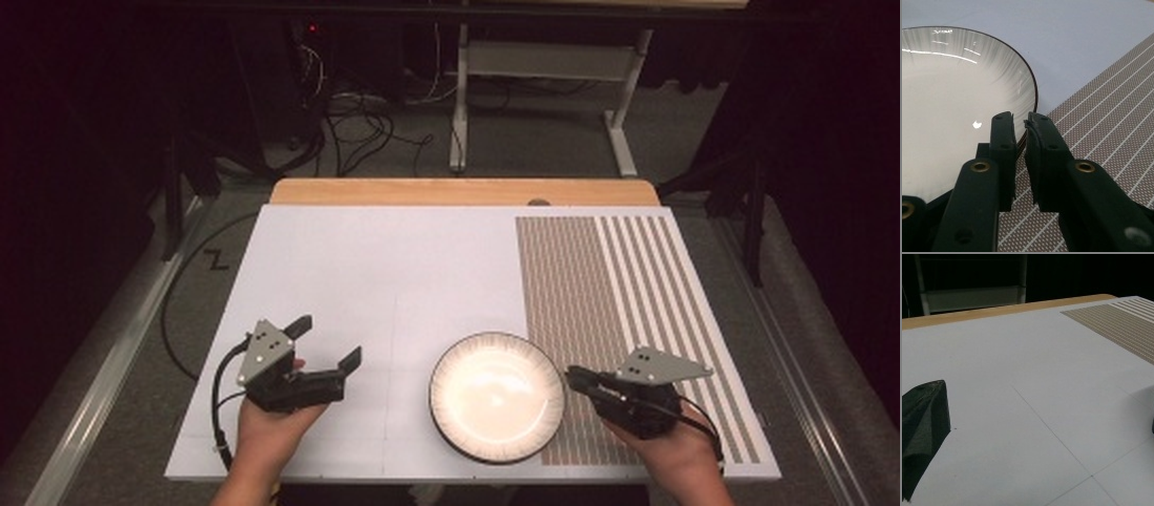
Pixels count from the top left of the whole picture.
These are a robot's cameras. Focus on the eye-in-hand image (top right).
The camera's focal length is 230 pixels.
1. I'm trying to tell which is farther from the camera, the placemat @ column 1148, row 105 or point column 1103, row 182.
placemat @ column 1148, row 105
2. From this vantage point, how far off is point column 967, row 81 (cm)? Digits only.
21.7
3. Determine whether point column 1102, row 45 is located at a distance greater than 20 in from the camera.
Nope
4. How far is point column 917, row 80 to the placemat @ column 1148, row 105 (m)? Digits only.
0.226
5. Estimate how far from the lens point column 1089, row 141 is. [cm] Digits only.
19.7
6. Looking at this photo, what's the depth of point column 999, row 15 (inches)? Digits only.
13.2
